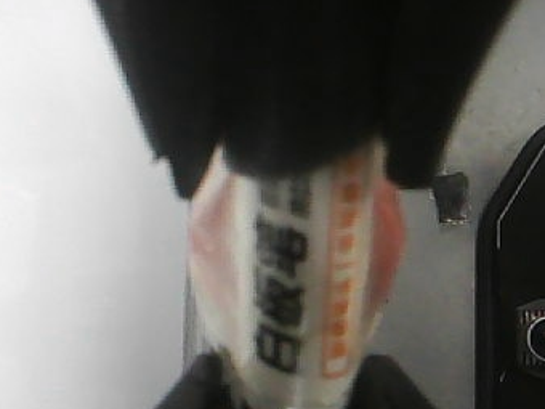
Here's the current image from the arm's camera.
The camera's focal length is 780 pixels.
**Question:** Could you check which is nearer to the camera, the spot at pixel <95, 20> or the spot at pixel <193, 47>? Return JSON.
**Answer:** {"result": "spot at pixel <193, 47>"}

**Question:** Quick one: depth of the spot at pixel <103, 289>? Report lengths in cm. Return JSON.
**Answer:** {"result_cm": 37.6}

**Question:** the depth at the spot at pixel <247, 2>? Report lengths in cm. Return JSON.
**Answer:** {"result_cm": 6.8}

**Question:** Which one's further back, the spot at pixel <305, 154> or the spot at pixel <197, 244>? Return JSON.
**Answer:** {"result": "spot at pixel <197, 244>"}

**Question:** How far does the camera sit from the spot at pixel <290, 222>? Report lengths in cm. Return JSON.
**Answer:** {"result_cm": 8.7}

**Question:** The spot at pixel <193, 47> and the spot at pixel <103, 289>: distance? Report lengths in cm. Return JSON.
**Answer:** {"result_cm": 31.8}

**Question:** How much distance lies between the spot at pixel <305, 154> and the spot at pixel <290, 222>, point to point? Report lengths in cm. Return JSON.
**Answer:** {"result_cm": 1.1}

